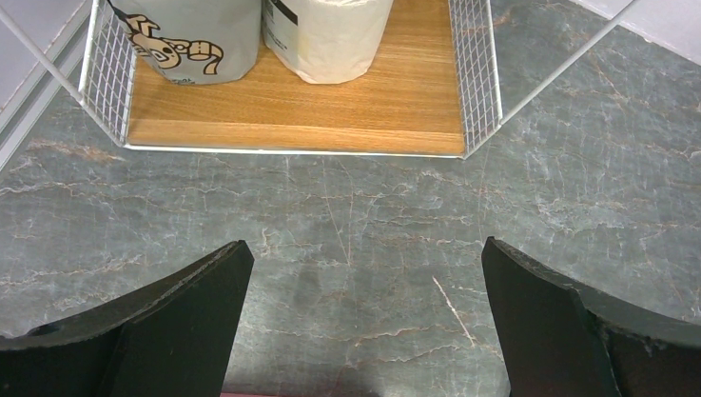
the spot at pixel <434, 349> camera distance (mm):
342
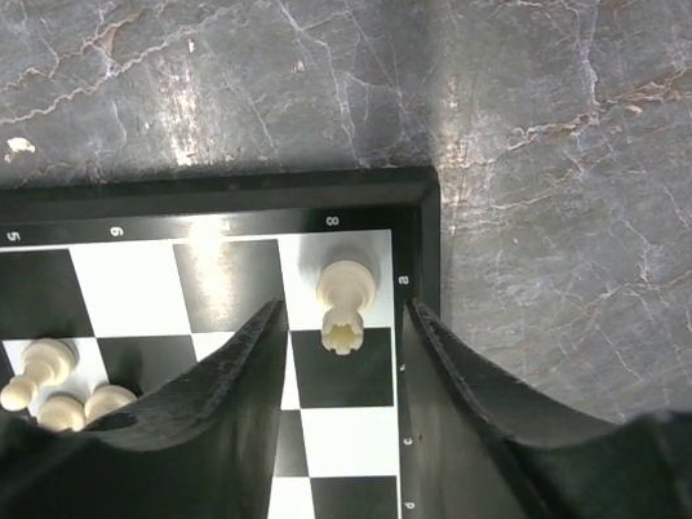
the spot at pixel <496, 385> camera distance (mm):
89
